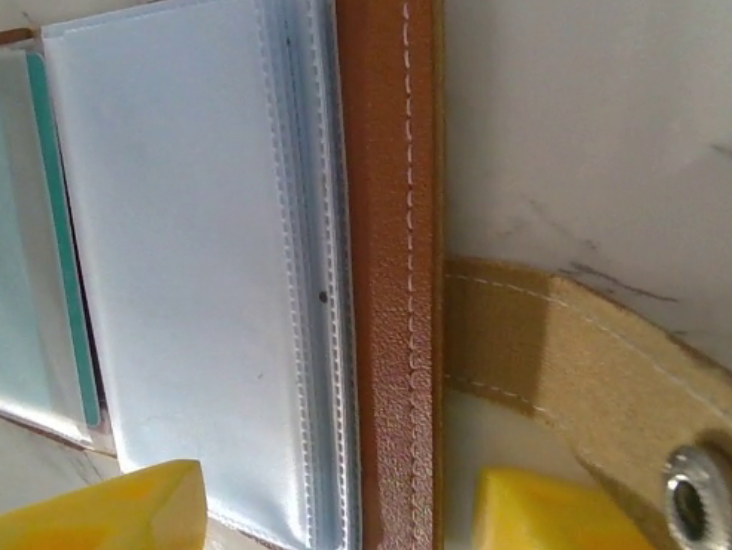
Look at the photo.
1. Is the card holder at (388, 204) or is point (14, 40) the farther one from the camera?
point (14, 40)
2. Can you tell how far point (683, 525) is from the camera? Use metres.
roughly 0.066m
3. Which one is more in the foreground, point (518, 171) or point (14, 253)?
point (518, 171)
